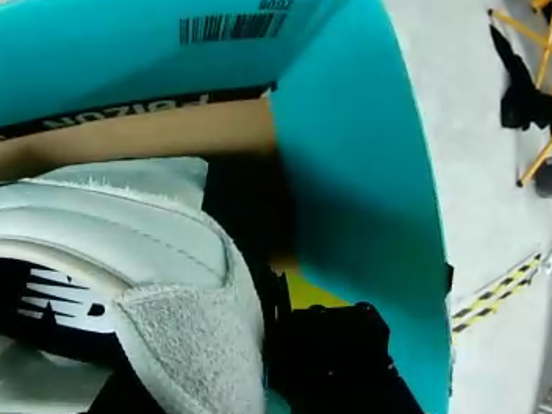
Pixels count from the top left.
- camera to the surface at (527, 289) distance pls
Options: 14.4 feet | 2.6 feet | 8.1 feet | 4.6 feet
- 4.6 feet
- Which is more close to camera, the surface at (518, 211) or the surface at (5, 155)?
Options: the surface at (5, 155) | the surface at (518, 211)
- the surface at (5, 155)
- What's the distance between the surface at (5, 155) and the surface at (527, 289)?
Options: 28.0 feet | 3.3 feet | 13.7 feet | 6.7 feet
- 6.7 feet
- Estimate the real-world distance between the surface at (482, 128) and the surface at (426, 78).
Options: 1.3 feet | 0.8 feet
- 1.3 feet
